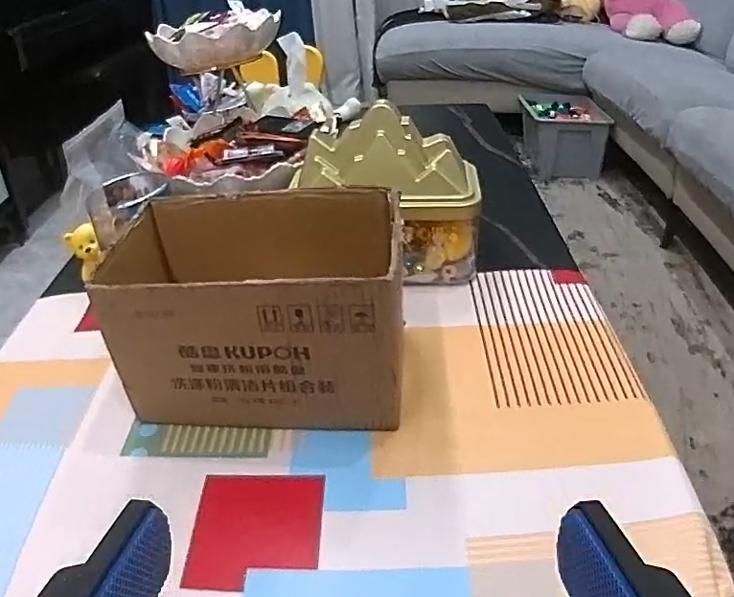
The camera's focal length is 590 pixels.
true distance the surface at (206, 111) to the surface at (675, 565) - 107 cm
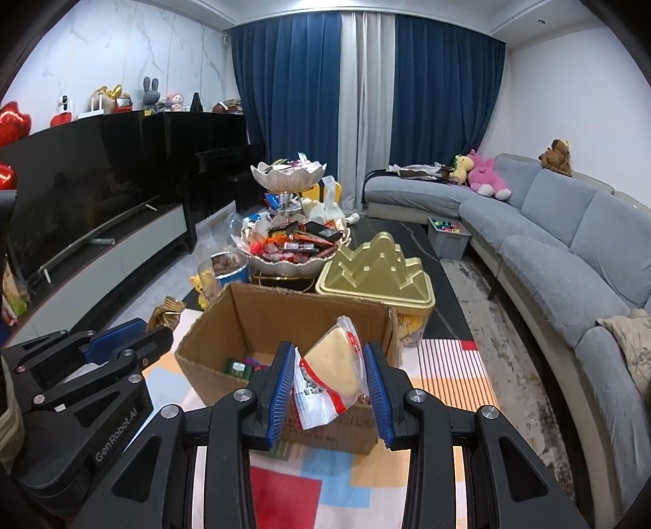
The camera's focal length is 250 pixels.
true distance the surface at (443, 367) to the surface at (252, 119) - 287 cm
